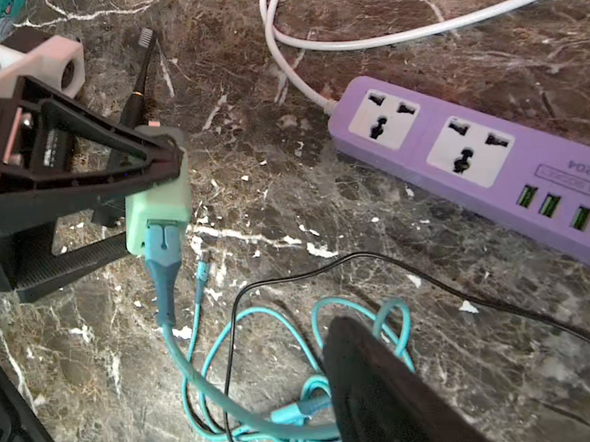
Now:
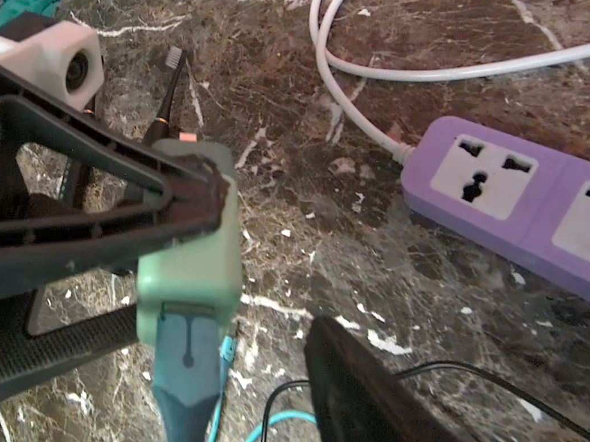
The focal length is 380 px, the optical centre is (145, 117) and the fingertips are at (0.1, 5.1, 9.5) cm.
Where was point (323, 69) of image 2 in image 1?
[271, 43]
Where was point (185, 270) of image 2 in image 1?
[159, 200]
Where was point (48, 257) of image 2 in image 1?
[87, 193]
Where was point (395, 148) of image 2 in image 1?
[325, 103]
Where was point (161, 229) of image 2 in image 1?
[148, 177]
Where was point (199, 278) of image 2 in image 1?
[168, 204]
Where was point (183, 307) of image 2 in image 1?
[159, 221]
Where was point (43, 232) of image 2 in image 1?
[82, 180]
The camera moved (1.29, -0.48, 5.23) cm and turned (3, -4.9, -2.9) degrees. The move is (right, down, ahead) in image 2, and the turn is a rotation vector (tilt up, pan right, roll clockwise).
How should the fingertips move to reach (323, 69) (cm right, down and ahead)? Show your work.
In image 1: (271, 43)
Lens distortion: small
Without the rotation = (271, 43) rotated by (-3, 4.9, 2.9) degrees = (310, 69)
Disparity in x = 310 − 323 = -13 px
Pixels from centre = 310 − 145 = 165 px
Depth = (focal length × move right − pixels from centre × move ahead) / disparity = (380 × 1.29 − 165 × 5.23) / (-13) = (490.2 − 862.95) / (-13) = -372.75 / (-13) = 28.7 cm
Right of the camera ≈ 13.4 cm
Down from the camera ≈ -3.4 cm
From the fingertips = (right, down, depth) − fingertips = (13.4, -3.4, 28.7) − (0.1, 5.1, 9.5) = (13.3, -8.5, 19.2) cm
Would closing now pinch that exact spot? no
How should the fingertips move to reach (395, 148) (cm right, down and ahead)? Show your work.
In image 1: (325, 103)
Lens distortion: small
Without the rotation = (325, 103) rotated by (-3, 4.9, 2.9) degrees = (367, 133)
Disparity in x = 367 − 395 = -28 px
Pixels from centre = 367 − 145 = 222 px
Depth = (focal length × move right − pixels from centre × move ahead) / disparity = (380 × 1.29 − 222 × 5.23) / (-28) = (490.2 − 1161.06) / (-28) = -670.86 / (-28) = 24.0 cm
Right of the camera ≈ 15.8 cm
Down from the camera ≈ 1.8 cm
From the fingertips = (right, down, depth) − fingertips = (15.8, 1.8, 24.0) − (0.1, 5.1, 9.5) = (15.7, -3.3, 14.5) cm
Would closing now pinch that exact spot? no
